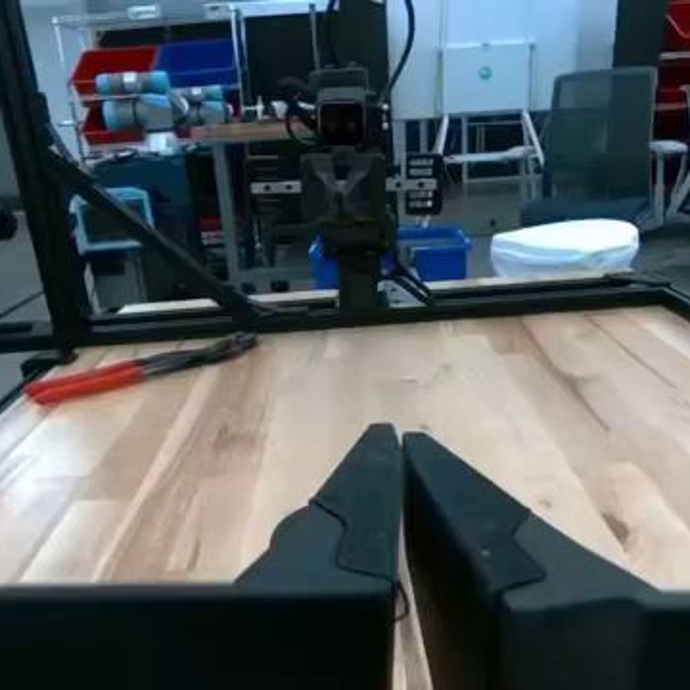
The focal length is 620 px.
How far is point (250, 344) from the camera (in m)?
0.713
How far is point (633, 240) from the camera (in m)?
1.824
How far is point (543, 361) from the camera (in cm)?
61.3
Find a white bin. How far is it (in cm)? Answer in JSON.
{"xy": [575, 246], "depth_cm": 178.6}
